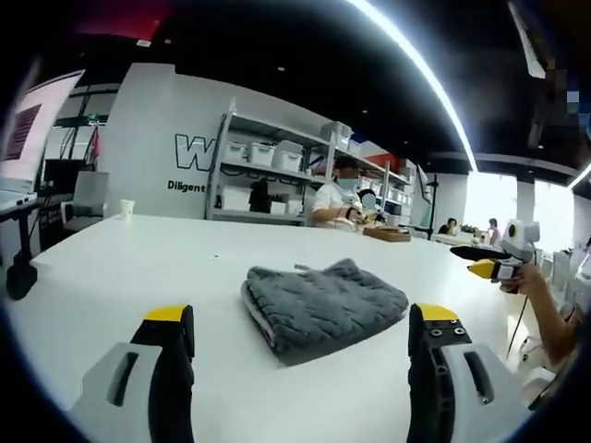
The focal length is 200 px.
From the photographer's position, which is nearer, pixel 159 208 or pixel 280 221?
pixel 159 208

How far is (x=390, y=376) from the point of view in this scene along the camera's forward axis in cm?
14.1

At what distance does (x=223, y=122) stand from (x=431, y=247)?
9.435ft

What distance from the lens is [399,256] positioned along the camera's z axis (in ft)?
2.49

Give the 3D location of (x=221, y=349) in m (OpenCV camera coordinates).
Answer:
(-0.082, 0.135, 0.162)

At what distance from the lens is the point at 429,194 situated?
73.90 inches

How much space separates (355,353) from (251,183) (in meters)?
2.82

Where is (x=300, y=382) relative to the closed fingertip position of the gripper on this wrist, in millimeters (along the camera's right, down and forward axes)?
(4, 99, 12)

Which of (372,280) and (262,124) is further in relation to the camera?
(262,124)

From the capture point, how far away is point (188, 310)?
0.09 meters

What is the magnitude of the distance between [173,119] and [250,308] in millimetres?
2830

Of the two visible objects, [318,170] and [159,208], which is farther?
[318,170]

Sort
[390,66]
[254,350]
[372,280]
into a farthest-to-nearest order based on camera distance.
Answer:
[390,66] > [372,280] > [254,350]

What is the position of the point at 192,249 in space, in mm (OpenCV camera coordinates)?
(-285, 75, 466)

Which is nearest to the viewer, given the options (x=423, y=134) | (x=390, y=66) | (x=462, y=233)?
(x=390, y=66)

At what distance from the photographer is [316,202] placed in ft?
5.29

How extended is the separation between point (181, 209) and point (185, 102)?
1.52 m

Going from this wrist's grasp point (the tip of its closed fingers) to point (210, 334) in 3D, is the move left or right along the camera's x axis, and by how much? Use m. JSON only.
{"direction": "left", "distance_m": 0.100}

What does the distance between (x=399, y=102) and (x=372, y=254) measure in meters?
3.00

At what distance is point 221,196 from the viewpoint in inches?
89.85

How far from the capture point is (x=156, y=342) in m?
0.06

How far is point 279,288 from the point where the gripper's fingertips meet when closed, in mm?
152

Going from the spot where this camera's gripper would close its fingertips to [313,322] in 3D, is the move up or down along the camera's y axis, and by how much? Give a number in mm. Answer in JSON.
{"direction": "down", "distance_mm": 61}

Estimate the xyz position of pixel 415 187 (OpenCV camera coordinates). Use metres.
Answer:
(3.343, -0.971, 4.856)

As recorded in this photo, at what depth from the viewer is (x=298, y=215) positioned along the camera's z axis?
9.097ft

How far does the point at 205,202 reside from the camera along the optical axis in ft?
8.18

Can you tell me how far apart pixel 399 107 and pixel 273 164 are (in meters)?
2.35
